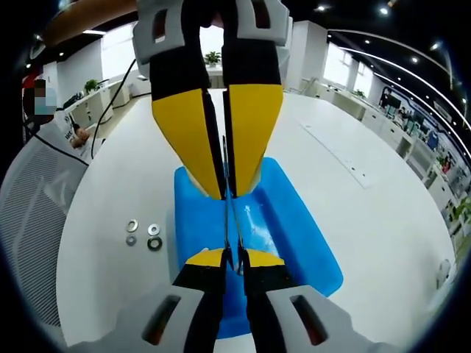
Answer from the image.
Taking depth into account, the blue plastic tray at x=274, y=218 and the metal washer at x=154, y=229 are 14.7 centimeters apart.
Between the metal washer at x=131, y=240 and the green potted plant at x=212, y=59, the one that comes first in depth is the metal washer.
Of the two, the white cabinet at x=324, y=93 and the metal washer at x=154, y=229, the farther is the white cabinet.
